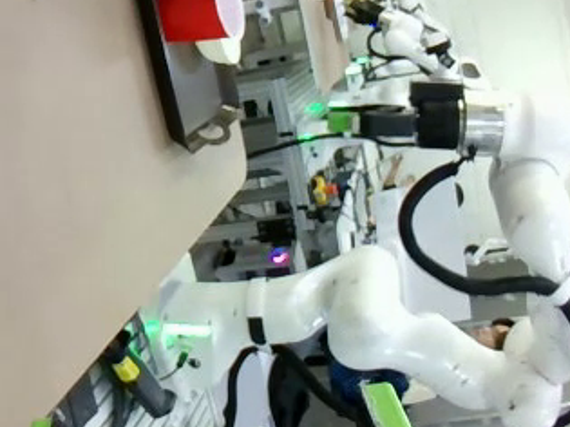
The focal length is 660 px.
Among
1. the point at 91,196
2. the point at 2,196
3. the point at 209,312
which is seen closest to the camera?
the point at 2,196

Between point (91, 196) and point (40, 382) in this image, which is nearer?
point (40, 382)

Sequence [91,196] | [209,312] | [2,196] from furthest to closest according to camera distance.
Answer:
[209,312], [91,196], [2,196]

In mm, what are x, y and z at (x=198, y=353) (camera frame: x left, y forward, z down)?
(157, 1201, 263)

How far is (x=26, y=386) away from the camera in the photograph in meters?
0.571

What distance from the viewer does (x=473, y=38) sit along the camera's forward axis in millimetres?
4606

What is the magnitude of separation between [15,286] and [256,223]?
8.021 feet

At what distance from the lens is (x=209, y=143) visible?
3.334 ft

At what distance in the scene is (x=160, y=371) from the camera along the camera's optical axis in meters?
1.096

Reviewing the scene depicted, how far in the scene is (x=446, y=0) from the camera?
4.558m

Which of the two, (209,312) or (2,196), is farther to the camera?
(209,312)

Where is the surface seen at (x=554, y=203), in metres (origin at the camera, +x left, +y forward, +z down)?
(-0.340, 0.781, -0.009)

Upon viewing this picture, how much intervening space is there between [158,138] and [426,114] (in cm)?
41.5

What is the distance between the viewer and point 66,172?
70.0 cm

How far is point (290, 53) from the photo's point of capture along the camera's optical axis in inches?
131.68

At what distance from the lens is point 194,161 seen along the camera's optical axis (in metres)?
1.067

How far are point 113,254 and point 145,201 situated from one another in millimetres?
135

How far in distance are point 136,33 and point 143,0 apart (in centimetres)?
5.4

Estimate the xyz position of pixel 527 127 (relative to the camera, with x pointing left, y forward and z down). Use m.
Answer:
(-0.308, 0.789, -0.103)

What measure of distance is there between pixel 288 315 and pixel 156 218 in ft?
1.146

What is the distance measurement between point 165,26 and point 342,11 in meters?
2.096

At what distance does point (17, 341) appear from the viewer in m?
0.569

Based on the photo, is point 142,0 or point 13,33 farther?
point 142,0
